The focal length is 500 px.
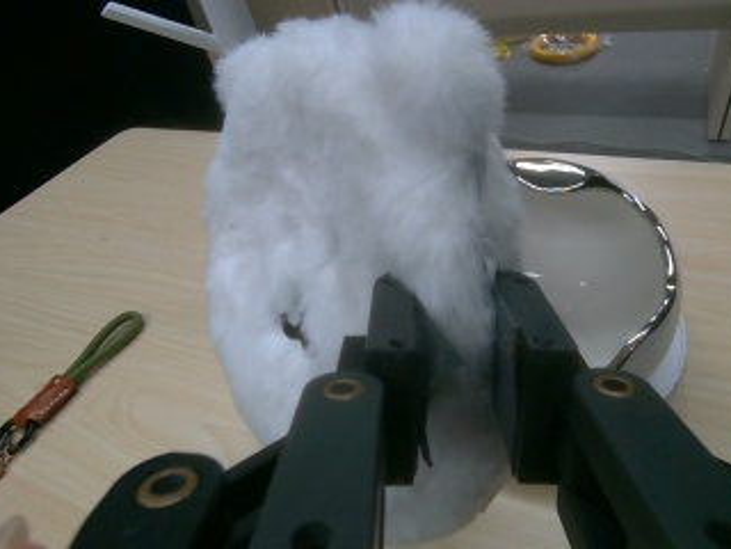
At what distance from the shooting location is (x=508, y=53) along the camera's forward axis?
210.9 centimetres

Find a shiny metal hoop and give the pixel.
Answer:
(672, 275)

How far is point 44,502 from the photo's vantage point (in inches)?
12.33

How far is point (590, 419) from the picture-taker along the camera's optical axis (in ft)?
0.20

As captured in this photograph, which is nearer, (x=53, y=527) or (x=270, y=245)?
(x=270, y=245)

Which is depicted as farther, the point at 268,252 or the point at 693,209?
the point at 693,209

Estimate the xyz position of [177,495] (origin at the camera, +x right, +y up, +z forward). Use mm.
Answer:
(-20, -24, 55)

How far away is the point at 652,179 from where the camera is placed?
0.39 metres

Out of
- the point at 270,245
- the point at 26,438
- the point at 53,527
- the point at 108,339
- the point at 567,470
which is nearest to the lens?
the point at 567,470

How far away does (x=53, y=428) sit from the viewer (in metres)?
0.35

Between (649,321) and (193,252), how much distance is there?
0.38 meters

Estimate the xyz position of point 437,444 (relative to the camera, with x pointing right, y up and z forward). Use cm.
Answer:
(1.3, -3.1, 9.0)

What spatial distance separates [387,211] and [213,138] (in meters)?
0.59

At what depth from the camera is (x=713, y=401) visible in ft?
0.82

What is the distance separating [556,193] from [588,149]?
1.43 meters

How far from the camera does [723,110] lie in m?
1.33

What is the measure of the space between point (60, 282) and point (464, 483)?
49.1cm

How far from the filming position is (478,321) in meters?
0.09
